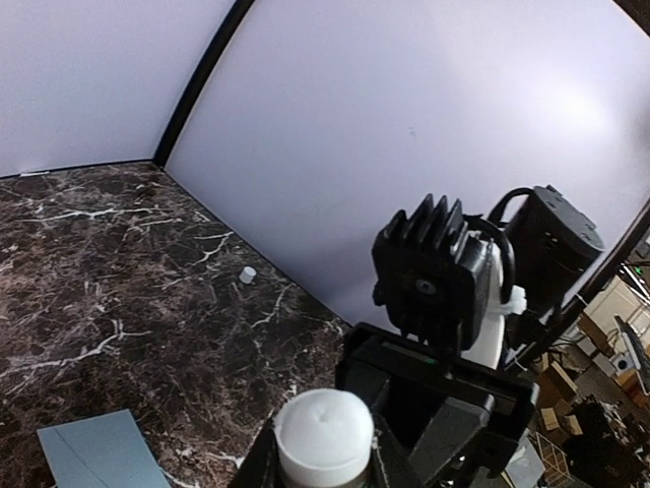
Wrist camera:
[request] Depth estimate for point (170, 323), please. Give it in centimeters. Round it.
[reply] 46
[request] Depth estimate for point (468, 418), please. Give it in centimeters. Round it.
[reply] 13
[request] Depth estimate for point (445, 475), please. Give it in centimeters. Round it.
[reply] 13
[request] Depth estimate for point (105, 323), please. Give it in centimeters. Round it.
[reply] 38
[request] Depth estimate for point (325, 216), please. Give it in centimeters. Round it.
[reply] 76
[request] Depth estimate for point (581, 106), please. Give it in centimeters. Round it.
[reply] 52
